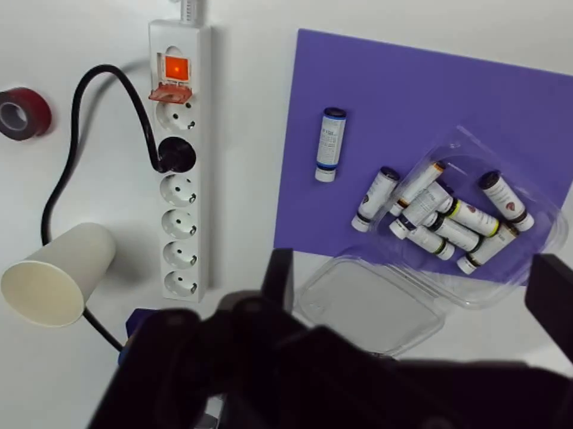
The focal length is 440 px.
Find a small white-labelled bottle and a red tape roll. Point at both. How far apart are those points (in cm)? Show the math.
Small white-labelled bottle: at (331, 143), depth ≈ 46.1 cm
Red tape roll: at (18, 112), depth ≈ 46.8 cm
Gap in the image plane ≈ 33.6 cm
Depth gap = 46.8 - 46.1 = 0.7 cm
Straight-line distance = √(gap in the image plane² + depth gap²) = √(33.6² + 0.7²) = 33.6 cm
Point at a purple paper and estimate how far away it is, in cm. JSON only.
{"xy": [441, 89], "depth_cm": 45.3}
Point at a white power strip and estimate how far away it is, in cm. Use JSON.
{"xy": [186, 202], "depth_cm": 49.0}
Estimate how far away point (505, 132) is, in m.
0.472
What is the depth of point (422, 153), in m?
0.485
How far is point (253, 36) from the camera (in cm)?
43.7
